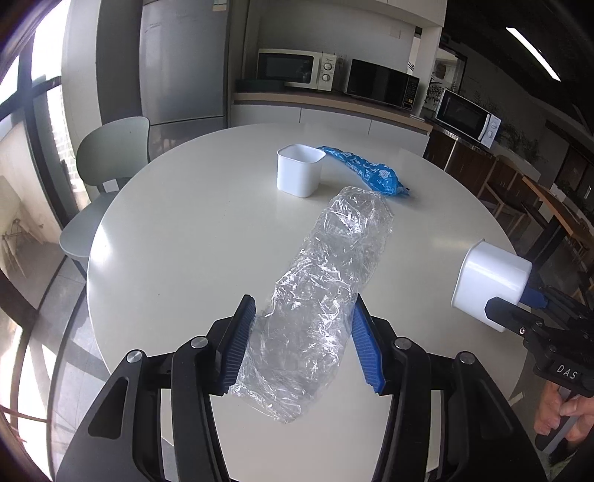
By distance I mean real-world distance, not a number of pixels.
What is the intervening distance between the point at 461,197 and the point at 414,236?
26.4 cm

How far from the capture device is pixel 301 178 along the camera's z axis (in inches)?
11.84

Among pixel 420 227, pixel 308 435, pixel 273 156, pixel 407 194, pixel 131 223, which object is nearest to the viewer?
pixel 308 435

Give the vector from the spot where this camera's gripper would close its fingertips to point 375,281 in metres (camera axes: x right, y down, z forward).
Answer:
(0.079, 0.003, 0.099)

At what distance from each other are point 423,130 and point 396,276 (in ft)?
4.16

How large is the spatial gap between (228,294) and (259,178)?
217 mm

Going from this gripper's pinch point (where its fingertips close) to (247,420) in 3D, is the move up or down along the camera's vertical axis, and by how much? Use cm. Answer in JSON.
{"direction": "down", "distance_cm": 9.1}

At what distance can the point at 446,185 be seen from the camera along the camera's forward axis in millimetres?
448

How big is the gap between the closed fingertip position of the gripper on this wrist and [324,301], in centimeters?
3.2

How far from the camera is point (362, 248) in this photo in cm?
11.7

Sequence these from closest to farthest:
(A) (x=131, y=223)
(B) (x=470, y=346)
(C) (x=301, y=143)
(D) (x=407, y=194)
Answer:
(B) (x=470, y=346) < (A) (x=131, y=223) < (D) (x=407, y=194) < (C) (x=301, y=143)

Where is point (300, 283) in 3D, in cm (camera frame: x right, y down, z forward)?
(0.0, 1.8, 10.7)

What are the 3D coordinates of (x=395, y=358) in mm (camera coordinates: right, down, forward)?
(33, 40, 68)

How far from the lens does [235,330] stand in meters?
0.09

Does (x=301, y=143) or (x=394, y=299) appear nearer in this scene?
(x=394, y=299)

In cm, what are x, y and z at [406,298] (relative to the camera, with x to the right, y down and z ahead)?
(11.1, 5.6, 21.7)

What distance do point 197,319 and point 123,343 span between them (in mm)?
80

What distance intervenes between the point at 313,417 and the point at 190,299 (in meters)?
0.15

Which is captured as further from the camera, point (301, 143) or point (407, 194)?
point (301, 143)

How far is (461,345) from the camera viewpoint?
0.582ft

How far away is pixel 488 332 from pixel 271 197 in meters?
0.34

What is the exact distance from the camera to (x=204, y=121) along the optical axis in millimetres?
998

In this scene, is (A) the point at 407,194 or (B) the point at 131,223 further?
(A) the point at 407,194

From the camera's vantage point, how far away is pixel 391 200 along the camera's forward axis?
0.35 meters

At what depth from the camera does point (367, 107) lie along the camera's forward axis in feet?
3.38

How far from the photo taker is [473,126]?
101.1 centimetres

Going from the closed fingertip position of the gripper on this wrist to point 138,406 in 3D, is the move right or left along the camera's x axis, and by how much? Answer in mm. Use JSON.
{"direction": "left", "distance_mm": 46}
